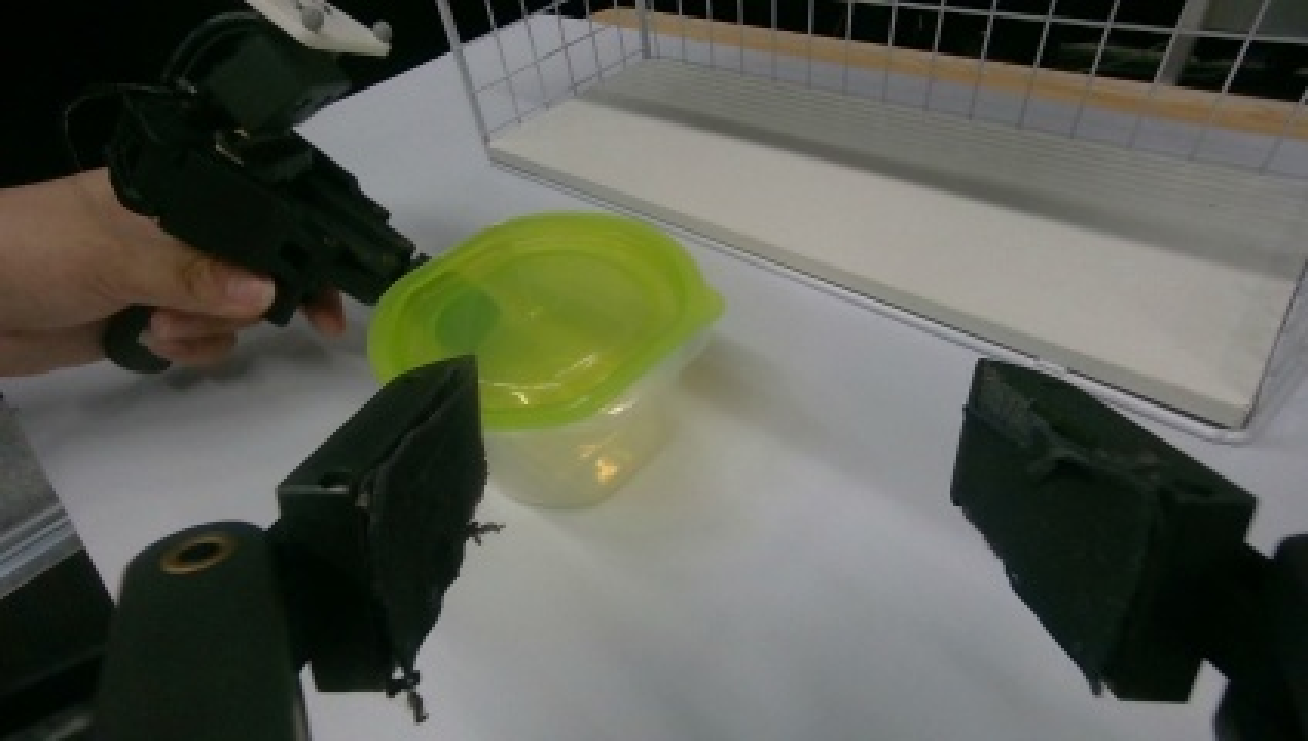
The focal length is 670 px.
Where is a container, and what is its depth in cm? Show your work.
Pixel: (578, 304)
Opposite edges: (460, 246), (666, 437)
Span in pixels = sqrt((666 - 460)**2 + (437 - 246)**2) = 281 px
True span ~ 10.1 cm
Distance from the camera = focal length * true span / span in pixels = 670 * 10.1 / 281 = 24.1 cm
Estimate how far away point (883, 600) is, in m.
0.195
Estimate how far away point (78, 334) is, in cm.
27.4
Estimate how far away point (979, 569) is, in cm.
19.8
